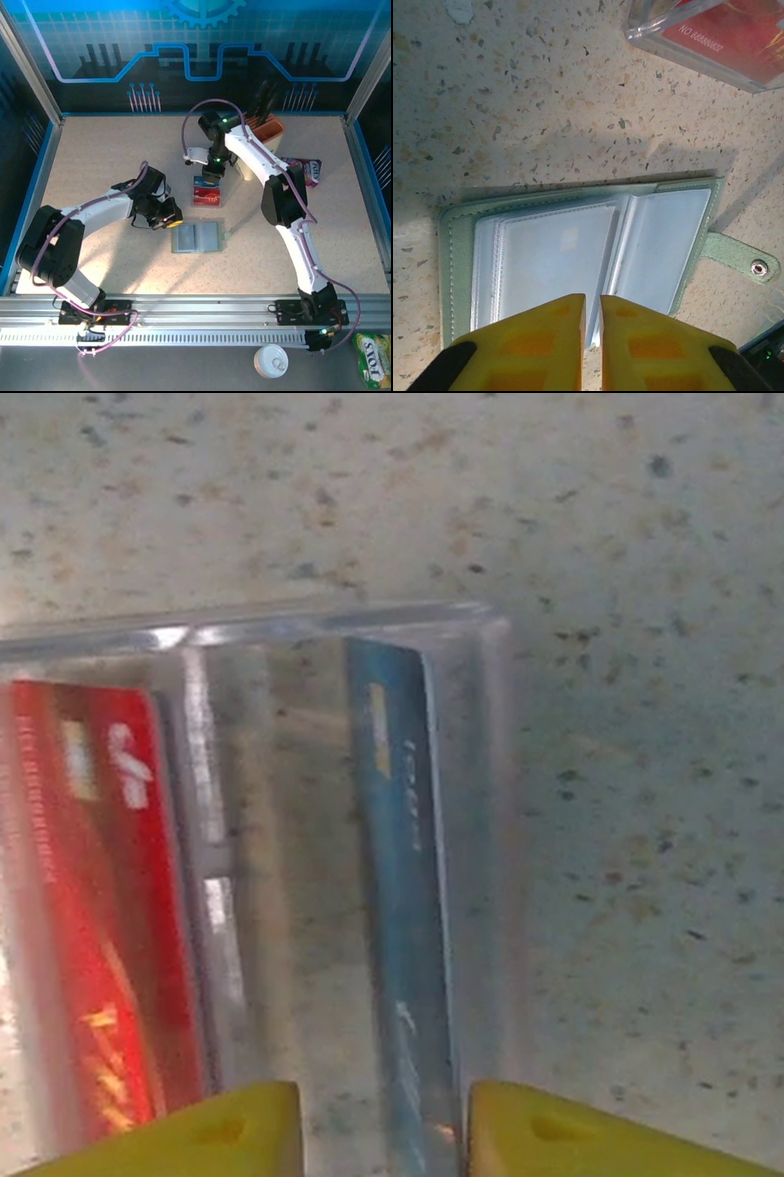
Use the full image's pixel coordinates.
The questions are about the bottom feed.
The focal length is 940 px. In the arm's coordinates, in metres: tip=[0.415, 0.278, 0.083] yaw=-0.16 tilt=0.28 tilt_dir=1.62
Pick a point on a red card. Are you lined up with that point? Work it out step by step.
Red card: pixel (104, 914)
Where the gripper would land: (402, 933)
Offset right in the picture ≈ -0.040 m
Offset up in the picture ≈ 0.010 m
Picture right, in the arm's axes = (cos(yaw), sin(yaw)) = (cos(-0.16), sin(-0.16)) = (0.987, -0.159)
Picture up, in the arm's axes = (-sin(yaw), cos(yaw)) = (0.159, 0.987)
Move = offset right * picture right + offset up * picture up = -0.040 * (0.987, -0.159) + 0.010 * (0.159, 0.987) = (-0.038, 0.016) m
New position = tip + move = (0.415, 0.278) + (-0.038, 0.016) = (0.377, 0.294) m
Length of the move = sqrt((-0.038)^2 + 0.016^2) = 0.041 m
Lined up (within 0.02 m)? 0.041 >= 0.02, so no
